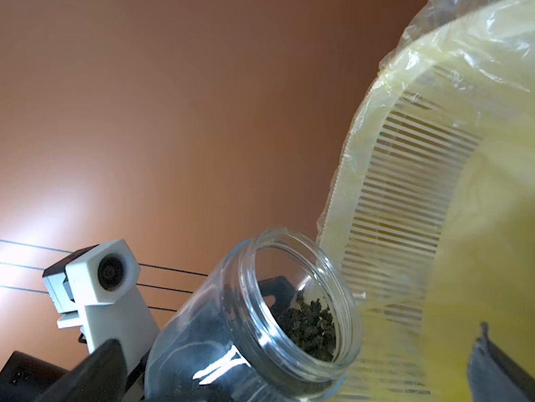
Does reaching the jar at column 222, row 344 mean moving the hand left or right? Tell me briefly.
Answer: The jar at column 222, row 344? left.
What is the remaining forward travel for the fingers to reach the jar at column 222, row 344? Tell me briefly.
Answer: 4.3 centimetres from the fingertips.
